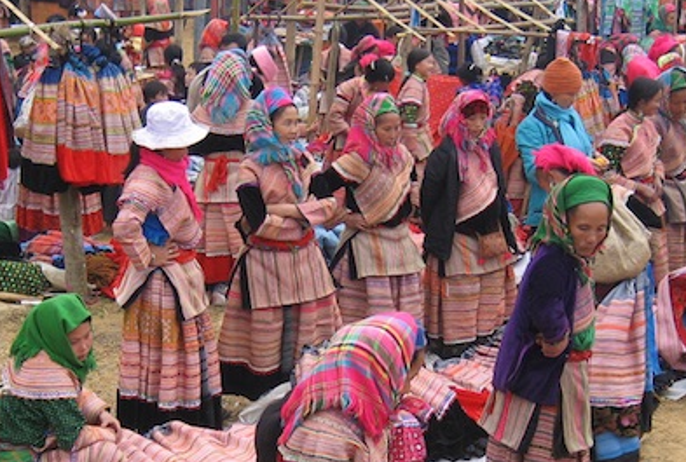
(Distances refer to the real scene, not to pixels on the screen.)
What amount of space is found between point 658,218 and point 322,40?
4.39 metres

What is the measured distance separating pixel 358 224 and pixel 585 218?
2549 millimetres

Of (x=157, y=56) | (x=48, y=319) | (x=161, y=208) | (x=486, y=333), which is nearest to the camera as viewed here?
(x=48, y=319)

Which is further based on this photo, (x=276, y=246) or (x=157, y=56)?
(x=157, y=56)

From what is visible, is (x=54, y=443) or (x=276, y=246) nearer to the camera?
(x=54, y=443)

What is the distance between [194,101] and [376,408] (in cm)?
431

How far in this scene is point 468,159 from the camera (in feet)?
23.6

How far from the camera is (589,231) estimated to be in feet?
15.1

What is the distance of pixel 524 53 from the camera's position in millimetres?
12404

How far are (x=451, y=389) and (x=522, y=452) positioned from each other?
5.18 ft

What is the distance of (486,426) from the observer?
5013 millimetres

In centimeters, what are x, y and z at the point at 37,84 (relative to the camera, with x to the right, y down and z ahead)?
(-195, -93, 811)

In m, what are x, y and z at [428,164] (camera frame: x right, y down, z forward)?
(0.49, -0.37, 7.17)

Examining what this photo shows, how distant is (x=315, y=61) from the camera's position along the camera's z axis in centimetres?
1094

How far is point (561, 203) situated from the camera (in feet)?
15.2

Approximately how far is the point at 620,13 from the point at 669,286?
8.86 m

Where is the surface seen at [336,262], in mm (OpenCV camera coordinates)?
(-40, 182, 7234)

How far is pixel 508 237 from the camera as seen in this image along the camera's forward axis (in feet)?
25.1

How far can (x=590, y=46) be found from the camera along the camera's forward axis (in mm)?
10745

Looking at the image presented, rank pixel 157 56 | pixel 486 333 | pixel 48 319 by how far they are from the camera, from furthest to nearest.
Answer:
pixel 157 56 > pixel 486 333 > pixel 48 319

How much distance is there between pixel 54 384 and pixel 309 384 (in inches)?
66.4

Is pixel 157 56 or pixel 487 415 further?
pixel 157 56

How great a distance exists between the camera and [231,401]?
23.3 ft
